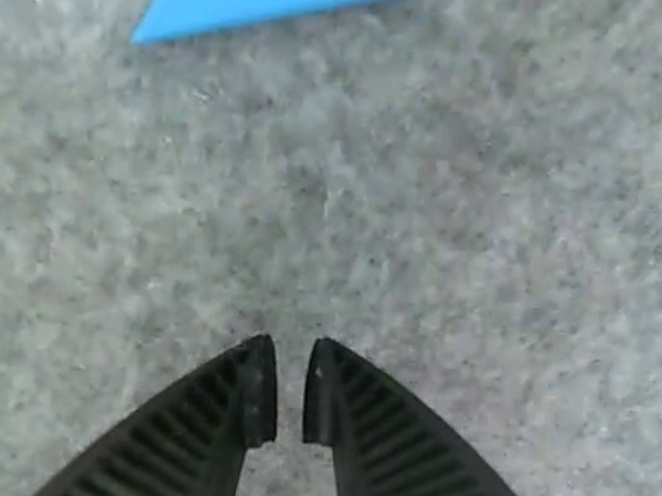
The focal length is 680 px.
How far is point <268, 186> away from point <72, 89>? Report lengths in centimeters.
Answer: From point <268, 186> to point <72, 89> it is 3.6 centimetres.
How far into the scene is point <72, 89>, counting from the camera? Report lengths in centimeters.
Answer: Seen from the camera, point <72, 89> lies at a depth of 11.4 centimetres.
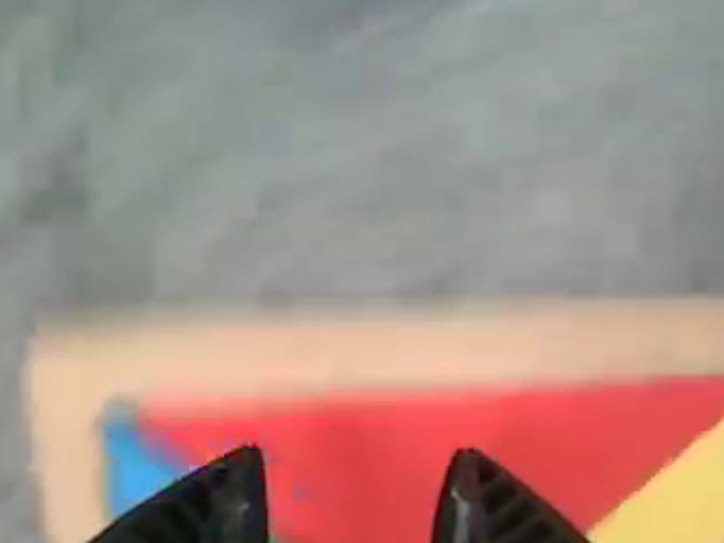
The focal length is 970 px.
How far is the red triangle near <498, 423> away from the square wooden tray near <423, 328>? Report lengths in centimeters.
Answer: From the red triangle near <498, 423> to the square wooden tray near <423, 328> it is 2.0 centimetres.
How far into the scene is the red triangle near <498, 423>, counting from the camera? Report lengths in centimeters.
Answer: Seen from the camera, the red triangle near <498, 423> lies at a depth of 15.0 centimetres.
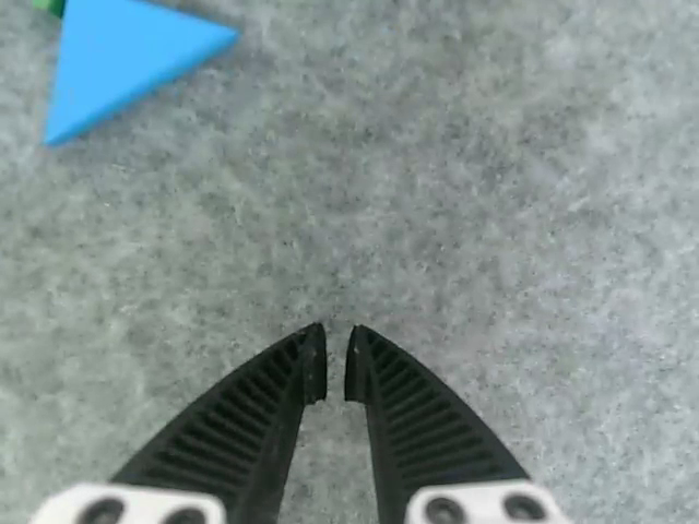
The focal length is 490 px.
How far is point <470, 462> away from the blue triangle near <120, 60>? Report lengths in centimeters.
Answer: From point <470, 462> to the blue triangle near <120, 60> it is 10.5 centimetres.
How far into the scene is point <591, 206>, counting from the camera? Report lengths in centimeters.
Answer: Seen from the camera, point <591, 206> lies at a depth of 12.7 centimetres.
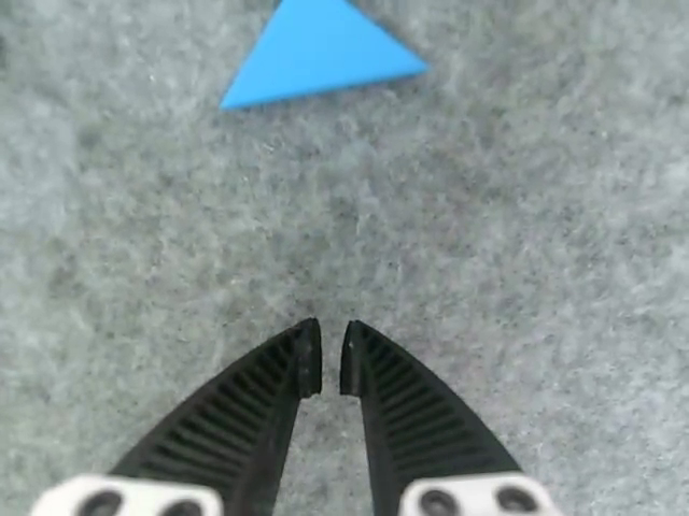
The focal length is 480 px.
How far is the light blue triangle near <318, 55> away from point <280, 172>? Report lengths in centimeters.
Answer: From the light blue triangle near <318, 55> to point <280, 172> it is 2.8 centimetres.
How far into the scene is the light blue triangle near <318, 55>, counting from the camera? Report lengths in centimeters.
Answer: Seen from the camera, the light blue triangle near <318, 55> lies at a depth of 10.6 centimetres.
